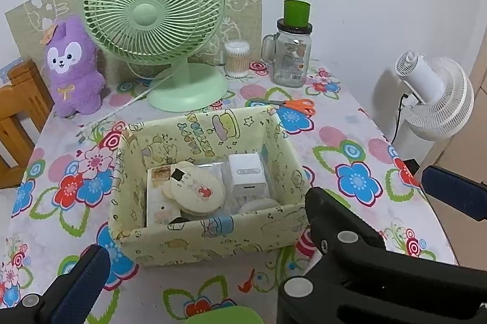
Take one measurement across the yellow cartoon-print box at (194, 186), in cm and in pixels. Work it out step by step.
True span ≈ 19.6 cm
Endpoints: (111, 200), (303, 169)
Apparent span = √((303 − 111)² + (200 − 169)²) = 194 px
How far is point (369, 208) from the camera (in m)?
0.317
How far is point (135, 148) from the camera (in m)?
0.318
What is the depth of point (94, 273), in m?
0.091
